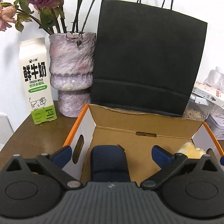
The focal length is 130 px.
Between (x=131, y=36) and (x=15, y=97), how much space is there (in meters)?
0.569

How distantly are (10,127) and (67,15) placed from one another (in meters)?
0.697

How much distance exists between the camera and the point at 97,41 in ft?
0.835

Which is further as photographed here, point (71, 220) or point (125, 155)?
point (125, 155)

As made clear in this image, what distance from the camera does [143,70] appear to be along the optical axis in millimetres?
278

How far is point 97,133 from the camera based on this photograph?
1.059ft

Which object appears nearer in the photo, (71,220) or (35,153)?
(71,220)

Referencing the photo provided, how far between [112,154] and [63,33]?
276 mm

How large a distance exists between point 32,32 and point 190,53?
0.497 meters

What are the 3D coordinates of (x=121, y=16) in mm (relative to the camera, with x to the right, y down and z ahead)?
(22, -206, 220)

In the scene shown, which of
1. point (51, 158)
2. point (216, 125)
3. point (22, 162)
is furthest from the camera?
point (216, 125)

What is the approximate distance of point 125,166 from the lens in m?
0.222

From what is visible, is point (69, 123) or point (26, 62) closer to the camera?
point (26, 62)

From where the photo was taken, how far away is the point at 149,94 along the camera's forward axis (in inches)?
12.05

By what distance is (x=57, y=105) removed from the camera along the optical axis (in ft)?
1.332

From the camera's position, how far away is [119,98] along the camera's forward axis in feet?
1.059

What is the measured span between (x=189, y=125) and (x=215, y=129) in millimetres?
129

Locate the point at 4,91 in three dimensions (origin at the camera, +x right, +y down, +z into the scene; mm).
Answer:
(-549, -109, 477)

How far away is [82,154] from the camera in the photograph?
24.3 cm

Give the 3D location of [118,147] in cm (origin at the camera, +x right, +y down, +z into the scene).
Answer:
(1.3, 7.4, 26.2)

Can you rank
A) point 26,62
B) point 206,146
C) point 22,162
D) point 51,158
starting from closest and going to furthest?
point 22,162 < point 51,158 < point 26,62 < point 206,146

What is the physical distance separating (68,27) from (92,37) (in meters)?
0.148

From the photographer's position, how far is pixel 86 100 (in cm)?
36.0
